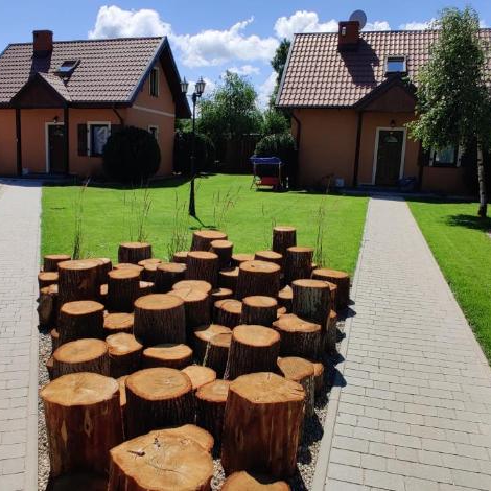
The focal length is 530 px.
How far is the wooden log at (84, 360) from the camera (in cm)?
320.5
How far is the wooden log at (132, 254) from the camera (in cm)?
523.0
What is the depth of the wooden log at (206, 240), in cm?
531.6
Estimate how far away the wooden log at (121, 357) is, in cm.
358.8
